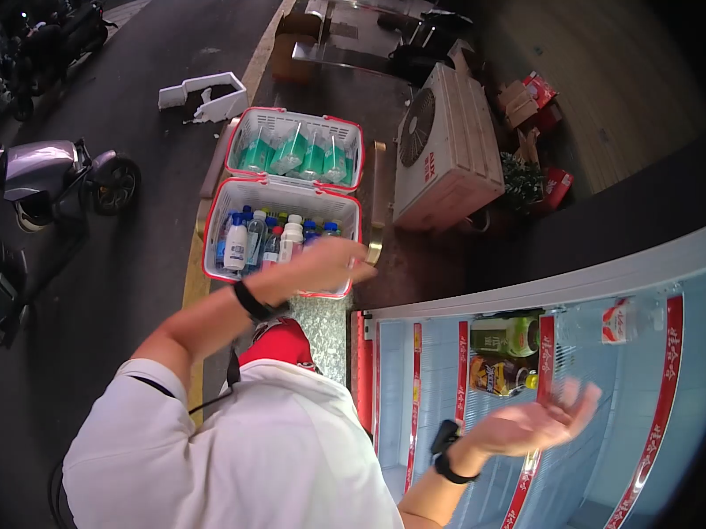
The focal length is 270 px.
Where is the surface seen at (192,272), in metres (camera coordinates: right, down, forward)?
(-0.869, 0.046, 1.291)

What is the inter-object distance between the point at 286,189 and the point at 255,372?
20.40 inches

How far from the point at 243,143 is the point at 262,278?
2.326ft

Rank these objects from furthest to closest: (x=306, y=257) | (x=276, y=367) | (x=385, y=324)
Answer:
(x=385, y=324) > (x=276, y=367) > (x=306, y=257)

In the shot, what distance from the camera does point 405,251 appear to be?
1.533 metres

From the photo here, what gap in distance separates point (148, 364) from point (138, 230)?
1481 mm

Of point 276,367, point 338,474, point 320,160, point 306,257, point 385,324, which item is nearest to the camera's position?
point 338,474

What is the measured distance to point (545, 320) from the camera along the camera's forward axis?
38.3 centimetres

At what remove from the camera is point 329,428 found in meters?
0.340

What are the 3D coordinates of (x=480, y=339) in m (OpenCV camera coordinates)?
(0.304, 0.174, 0.572)

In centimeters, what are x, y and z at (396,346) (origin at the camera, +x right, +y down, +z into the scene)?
(20.3, 37.6, 120.3)

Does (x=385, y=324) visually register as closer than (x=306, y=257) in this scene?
No

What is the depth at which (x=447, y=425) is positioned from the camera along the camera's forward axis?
0.364 metres

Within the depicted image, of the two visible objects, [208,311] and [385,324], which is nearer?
[208,311]

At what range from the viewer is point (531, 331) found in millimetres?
441

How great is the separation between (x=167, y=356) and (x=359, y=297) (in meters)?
1.251

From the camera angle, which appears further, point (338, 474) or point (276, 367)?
point (276, 367)

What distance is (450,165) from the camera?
0.979 meters

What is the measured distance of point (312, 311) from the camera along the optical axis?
1.389 meters

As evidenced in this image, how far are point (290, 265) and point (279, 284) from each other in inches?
1.20

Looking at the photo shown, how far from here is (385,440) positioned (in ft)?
3.596

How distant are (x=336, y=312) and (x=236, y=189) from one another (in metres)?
0.863

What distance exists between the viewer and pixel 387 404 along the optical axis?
113.2cm
